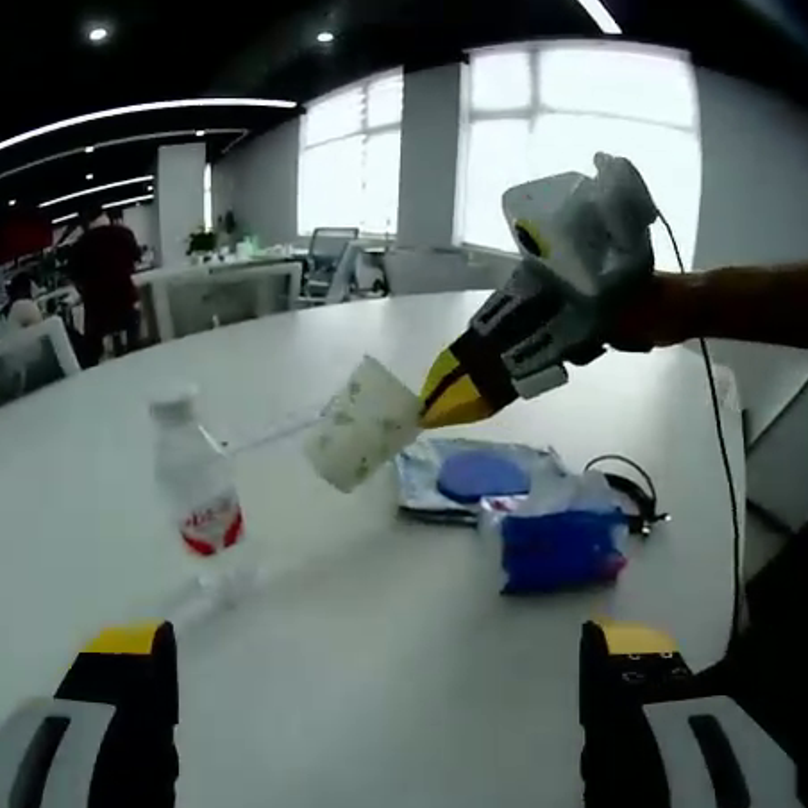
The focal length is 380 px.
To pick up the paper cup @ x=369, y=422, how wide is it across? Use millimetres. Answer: Just about 60 millimetres.
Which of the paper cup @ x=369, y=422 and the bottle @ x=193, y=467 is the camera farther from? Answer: Farther: the paper cup
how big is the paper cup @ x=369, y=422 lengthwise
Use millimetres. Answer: Estimated 90 millimetres.
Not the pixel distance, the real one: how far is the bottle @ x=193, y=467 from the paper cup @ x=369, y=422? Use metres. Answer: About 0.122 metres, straight-line.
